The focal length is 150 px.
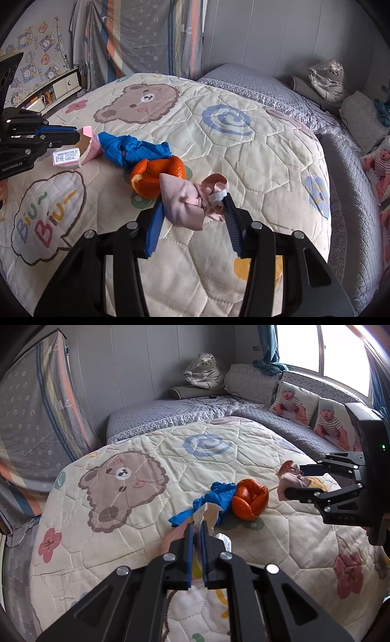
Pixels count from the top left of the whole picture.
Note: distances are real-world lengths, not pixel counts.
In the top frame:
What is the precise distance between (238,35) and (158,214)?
190.3 cm

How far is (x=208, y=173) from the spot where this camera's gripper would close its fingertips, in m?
0.07

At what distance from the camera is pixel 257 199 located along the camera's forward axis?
6.75 inches

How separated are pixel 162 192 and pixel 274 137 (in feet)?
0.82

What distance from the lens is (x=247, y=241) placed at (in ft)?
0.22

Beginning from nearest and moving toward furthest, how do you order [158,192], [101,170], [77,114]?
[158,192], [101,170], [77,114]

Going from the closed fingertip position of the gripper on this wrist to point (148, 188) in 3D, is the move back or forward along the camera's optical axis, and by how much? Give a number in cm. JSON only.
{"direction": "forward", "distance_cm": 2.8}

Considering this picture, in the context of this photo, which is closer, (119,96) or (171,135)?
(171,135)

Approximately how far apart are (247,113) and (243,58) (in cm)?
159.3

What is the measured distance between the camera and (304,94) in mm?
1116

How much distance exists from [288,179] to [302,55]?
6.092ft

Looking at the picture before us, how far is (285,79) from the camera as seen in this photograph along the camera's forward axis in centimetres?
136.5

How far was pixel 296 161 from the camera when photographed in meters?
0.22

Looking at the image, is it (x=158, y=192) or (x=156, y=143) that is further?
(x=156, y=143)

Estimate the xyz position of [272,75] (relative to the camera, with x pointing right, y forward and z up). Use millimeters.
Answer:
(922, 1417, 993)

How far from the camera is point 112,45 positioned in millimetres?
1193

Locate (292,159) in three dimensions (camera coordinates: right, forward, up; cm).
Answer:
(17.2, 22.4, -0.1)

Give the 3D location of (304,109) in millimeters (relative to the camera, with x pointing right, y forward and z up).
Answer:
(762, 799, 341)

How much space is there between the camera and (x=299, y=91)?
44.52 inches

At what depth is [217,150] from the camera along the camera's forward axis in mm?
233

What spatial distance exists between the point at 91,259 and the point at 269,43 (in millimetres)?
1962

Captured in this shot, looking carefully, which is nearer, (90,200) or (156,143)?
(90,200)

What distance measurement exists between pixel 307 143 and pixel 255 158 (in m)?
0.16

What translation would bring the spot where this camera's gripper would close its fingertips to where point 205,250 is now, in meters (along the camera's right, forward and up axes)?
(0.010, 0.001, -0.056)

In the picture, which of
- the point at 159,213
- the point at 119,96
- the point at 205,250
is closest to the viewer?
the point at 159,213

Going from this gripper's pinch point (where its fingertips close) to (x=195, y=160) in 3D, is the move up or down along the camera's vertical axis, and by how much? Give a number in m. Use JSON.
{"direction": "up", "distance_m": 0.034}

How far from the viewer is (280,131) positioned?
0.28 m
